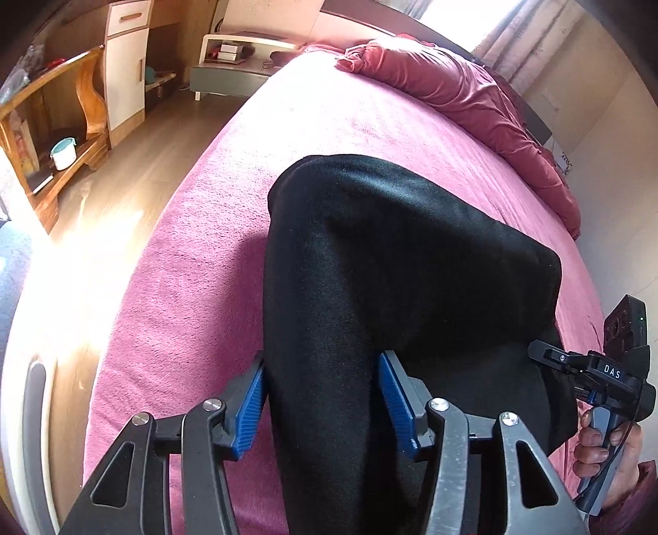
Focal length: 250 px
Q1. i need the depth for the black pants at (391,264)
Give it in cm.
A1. About 12.5 cm.

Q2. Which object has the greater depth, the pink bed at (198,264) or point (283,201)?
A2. Farther: the pink bed at (198,264)

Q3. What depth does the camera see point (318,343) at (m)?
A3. The depth is 0.099 m.

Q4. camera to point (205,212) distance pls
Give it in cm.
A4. 18.6 cm.

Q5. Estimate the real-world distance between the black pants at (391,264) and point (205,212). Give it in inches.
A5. Close to 6.0 in.

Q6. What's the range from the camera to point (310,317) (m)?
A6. Somewhere near 0.102 m.

